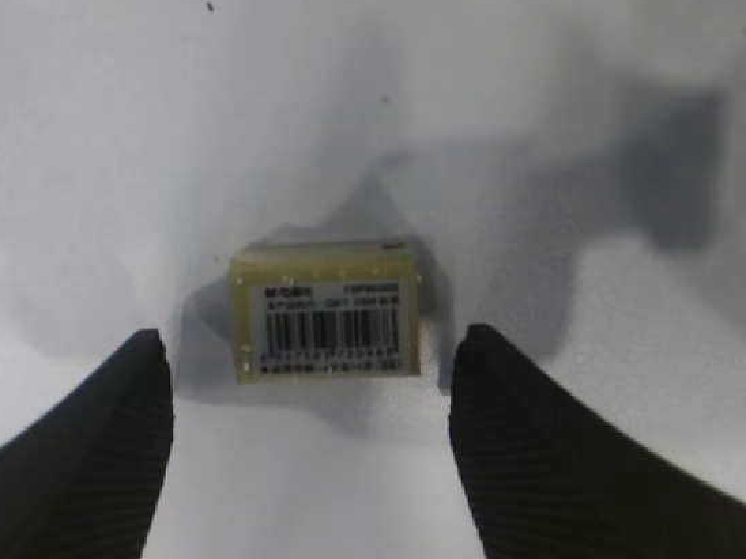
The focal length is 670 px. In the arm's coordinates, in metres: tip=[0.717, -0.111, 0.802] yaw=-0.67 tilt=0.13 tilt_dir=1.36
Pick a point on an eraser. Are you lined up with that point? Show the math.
Eraser: pixel (327, 321)
Going straight down, the gripper lands at: (306, 346)
Gap right in the picture ≈ 0.004 m
Gap up in the picture ≈ 0.010 m
Picture right, in the arm's axes = (cos(yaw), sin(yaw)) = (cos(-0.67), sin(-0.67)) = (0.784, -0.621)
Picture up, in the arm's axes = (-sin(yaw), cos(yaw)) = (0.621, 0.784)
Move = gap right * picture right + gap up * picture up = 0.004 * (0.784, -0.621) + 0.010 * (0.621, 0.784) = (0.009, 0.005) m
New position = tip + move = (0.717, -0.111) + (0.009, 0.005) = (0.726, -0.106) m
Length of the move = sqrt(0.009^2 + 0.005^2) = 0.010 m
Lined up (within 0.02 m)? 0.010 < 0.02, so yes
